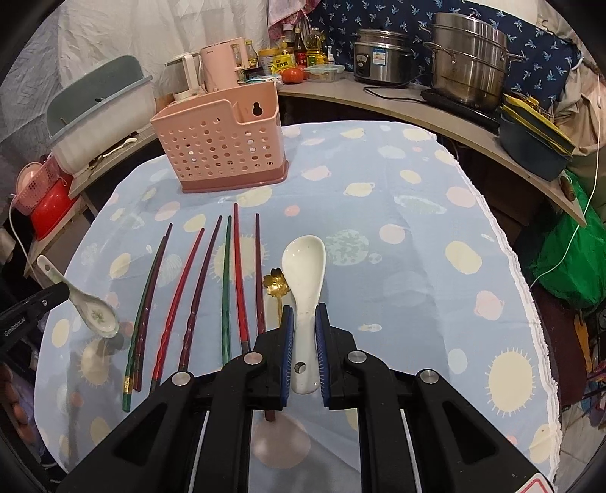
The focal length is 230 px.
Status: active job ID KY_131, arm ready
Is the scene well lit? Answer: Yes, the scene is evenly lit and the tabletop is clear to see.
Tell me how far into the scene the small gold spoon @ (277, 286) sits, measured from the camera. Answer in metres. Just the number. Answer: 0.227
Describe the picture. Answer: A black gripper is at a white spoon on a patterned blue tablecloth, with chopsticks, other spoons and a pink basket nearby, and cookware on a counter behind.
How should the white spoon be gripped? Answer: Gently, by its handle
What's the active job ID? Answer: KY_131
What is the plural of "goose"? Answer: Geese
